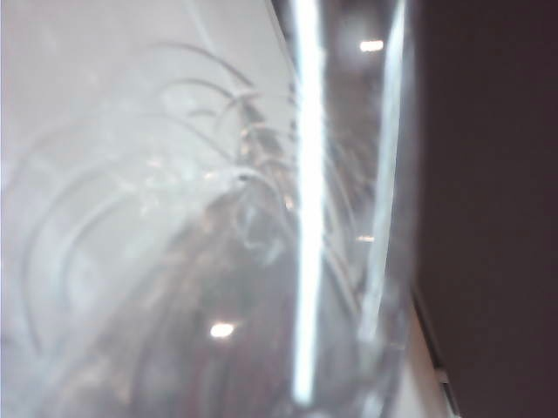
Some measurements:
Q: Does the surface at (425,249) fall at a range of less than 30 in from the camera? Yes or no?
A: yes
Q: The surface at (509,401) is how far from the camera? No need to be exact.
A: 24 in
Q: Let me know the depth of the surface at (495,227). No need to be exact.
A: 21 in
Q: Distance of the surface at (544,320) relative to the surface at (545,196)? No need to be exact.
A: 7 in
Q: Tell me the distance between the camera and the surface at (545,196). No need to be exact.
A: 19 in
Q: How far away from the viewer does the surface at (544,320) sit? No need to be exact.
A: 22 in
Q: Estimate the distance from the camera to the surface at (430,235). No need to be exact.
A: 23 in
